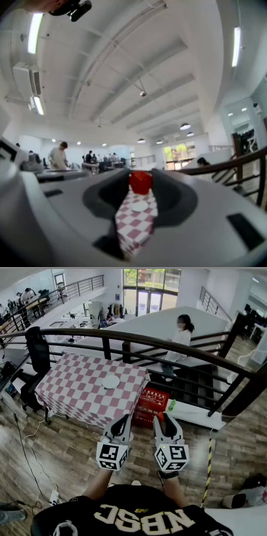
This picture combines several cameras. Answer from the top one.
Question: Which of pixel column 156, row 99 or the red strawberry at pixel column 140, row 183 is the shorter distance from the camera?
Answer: the red strawberry at pixel column 140, row 183

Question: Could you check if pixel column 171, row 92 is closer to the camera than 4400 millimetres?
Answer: yes

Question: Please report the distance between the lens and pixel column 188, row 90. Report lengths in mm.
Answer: about 2803 millimetres

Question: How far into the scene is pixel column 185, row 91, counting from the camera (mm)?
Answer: about 2883 millimetres

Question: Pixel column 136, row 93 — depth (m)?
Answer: about 3.263 metres

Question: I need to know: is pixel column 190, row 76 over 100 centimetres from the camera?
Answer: yes

